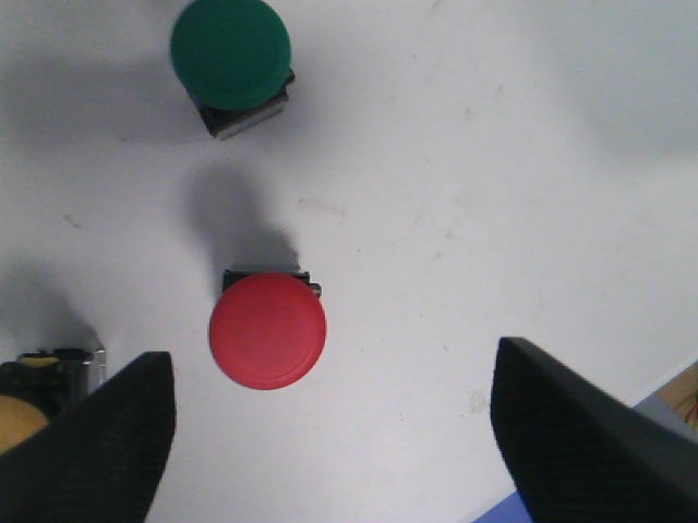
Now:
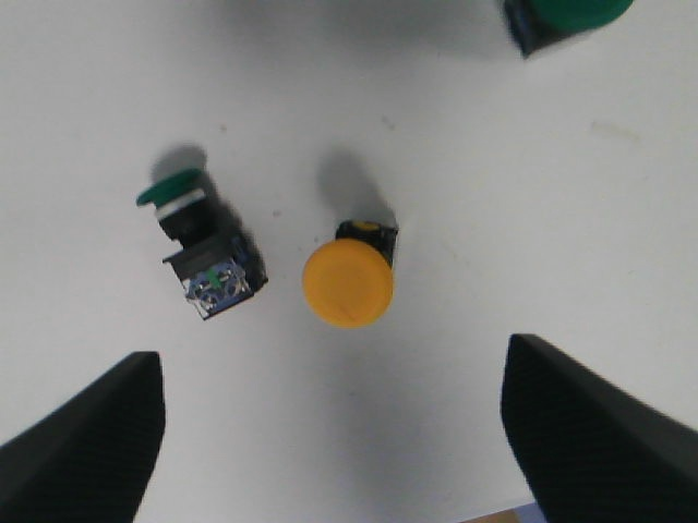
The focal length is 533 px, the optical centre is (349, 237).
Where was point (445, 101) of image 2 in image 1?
[139, 191]
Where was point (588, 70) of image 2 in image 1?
[286, 148]
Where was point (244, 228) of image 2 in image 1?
out of view
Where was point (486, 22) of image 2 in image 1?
[172, 103]
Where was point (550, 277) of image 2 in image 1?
hidden
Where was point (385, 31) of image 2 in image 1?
[52, 116]
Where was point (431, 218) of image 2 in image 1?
[142, 326]
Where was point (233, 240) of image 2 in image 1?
out of view
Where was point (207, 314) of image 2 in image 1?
out of view
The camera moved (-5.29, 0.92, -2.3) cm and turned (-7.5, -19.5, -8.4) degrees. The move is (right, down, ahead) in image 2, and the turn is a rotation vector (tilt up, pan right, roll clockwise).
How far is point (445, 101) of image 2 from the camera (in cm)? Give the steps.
Same point in image 1: (139, 191)
Lens distortion: small
Without the rotation = (139, 191) rotated by (7.5, 19.5, 8.4) degrees = (341, 109)
Parallax in x = 341 - 445 = -104 px
Pixels from centre = 341 - 349 = -8 px
Depth = (focal length * move right - pixels from centre * move ahead) / parallax = (533 * (-5.29) - (-8) * (-2.3)) / (-104) = (-2819.57 - 18.4) / (-104) = -2837.97 / (-104) = 27.3 cm
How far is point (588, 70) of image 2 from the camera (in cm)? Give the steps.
Same point in image 1: (286, 148)
Lens distortion: small
Without the rotation = (286, 148) rotated by (7.5, 19.5, 8.4) degrees = (490, 76)
Parallax in x = 490 - 588 = -98 px
Pixels from centre = 490 - 349 = 141 px
Depth = (focal length * move right - pixels from centre * move ahead) / parallax = (533 * (-5.29) - 141 * (-2.3)) / (-98) = (-2819.57 - (-324.3)) / (-98) = -2495.27 / (-98) = 25.5 cm
